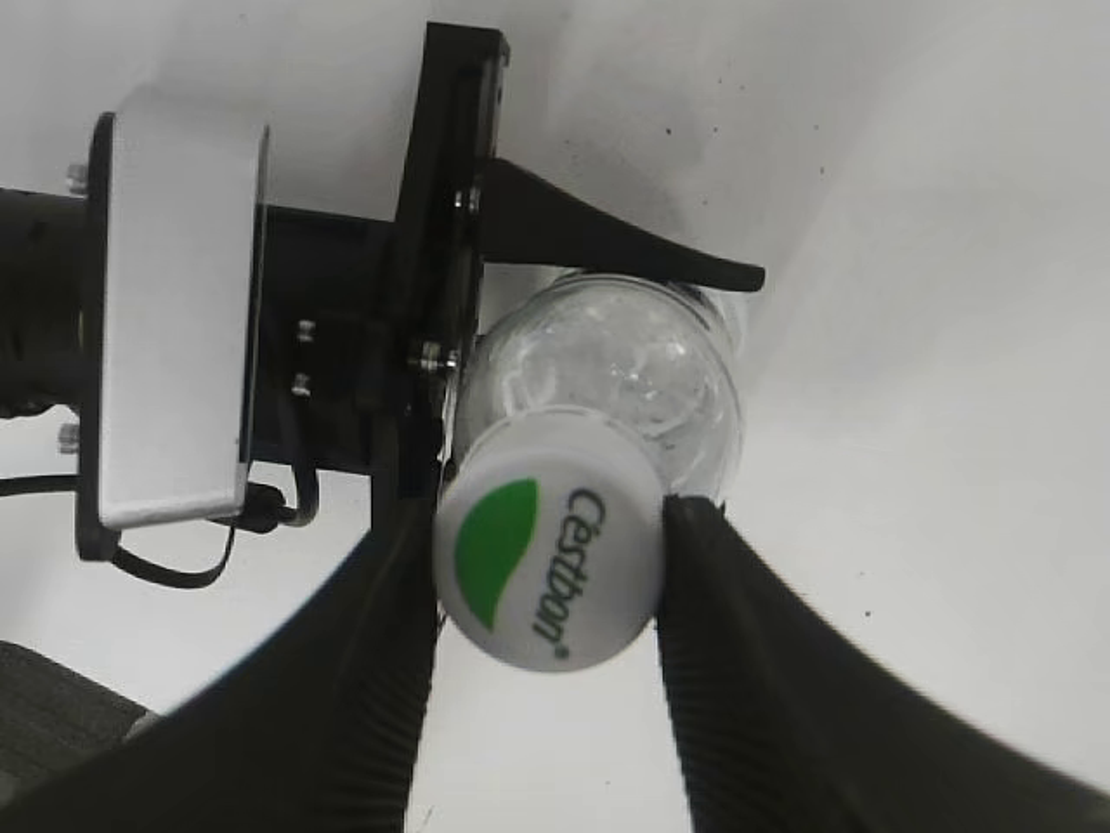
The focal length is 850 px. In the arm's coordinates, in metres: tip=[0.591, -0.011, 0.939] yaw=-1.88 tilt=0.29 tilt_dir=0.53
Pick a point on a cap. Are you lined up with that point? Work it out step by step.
Cap: at (550, 563)
Going straight down, the gripper lands at: (550, 563)
Offset right in the picture ≈ 0.002 m
Offset up in the picture ≈ 0.005 m
Picture right, in the arm's axes = (cos(yaw), sin(yaw)) = (cos(-1.88), sin(-1.88)) = (-0.304, -0.953)
Picture up, in the arm's axes = (-sin(yaw), cos(yaw)) = (0.953, -0.304)
Move = offset right × picture right + offset up × picture up = 0.002 × (-0.304, -0.953) + 0.005 × (0.953, -0.304) = (0.004, -0.003) m
Target = tip + move = (0.591, -0.011) + (0.004, -0.003) = (0.595, -0.014) m
Length of the move = √(0.004² + (-0.003)²) = 0.005 m
Lined up (within 0.02 m)? 0.005 < 0.02, so yes
